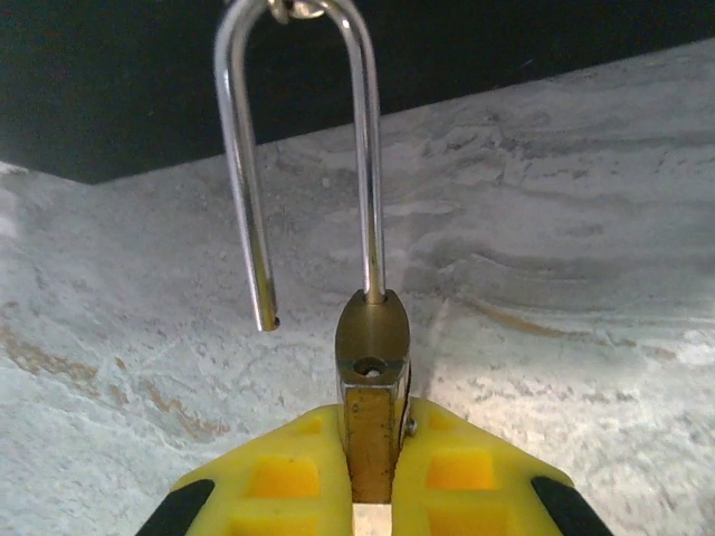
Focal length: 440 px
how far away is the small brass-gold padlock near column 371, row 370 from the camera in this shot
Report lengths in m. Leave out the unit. 0.073
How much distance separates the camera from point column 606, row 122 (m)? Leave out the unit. 0.092
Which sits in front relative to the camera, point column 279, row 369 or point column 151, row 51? point column 151, row 51
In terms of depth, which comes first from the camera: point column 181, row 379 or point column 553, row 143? point column 553, row 143
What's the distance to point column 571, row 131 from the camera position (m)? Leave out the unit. 0.094
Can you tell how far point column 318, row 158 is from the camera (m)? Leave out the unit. 0.117
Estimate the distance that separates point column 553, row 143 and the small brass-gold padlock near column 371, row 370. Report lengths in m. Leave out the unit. 0.064
